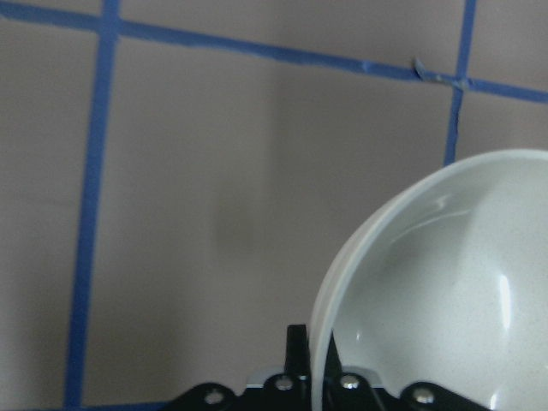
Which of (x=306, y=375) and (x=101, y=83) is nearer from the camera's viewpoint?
(x=306, y=375)

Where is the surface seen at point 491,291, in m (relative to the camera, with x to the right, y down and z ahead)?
(0.098, 0.041, 0.187)

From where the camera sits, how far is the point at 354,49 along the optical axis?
28.3 cm

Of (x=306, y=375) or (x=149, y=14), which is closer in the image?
(x=306, y=375)

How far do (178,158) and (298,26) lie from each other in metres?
0.120

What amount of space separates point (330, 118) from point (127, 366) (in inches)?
8.58

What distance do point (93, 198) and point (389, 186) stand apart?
20.3 centimetres

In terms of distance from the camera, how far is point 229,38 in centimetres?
26.5

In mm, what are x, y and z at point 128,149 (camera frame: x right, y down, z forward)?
(-97, -35, 256)

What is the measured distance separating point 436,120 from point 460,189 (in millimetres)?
152

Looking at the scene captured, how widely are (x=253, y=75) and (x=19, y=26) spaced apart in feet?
0.467

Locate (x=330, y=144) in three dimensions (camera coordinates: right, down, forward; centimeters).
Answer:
(3.5, -4.2, 28.3)

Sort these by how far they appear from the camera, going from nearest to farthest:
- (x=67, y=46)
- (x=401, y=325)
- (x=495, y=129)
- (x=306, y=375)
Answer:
1. (x=306, y=375)
2. (x=401, y=325)
3. (x=67, y=46)
4. (x=495, y=129)

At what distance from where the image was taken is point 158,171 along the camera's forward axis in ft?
0.856

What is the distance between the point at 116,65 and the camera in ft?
0.822

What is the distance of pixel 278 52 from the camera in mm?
273

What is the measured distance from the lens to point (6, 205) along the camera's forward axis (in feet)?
0.778

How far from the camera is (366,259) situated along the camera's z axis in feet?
0.577

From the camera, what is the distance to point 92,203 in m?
0.252

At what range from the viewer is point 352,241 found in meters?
0.158

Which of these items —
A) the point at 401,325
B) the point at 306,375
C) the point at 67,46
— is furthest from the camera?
the point at 67,46

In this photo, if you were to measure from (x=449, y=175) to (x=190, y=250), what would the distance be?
17.2cm

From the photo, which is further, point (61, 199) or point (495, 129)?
point (495, 129)
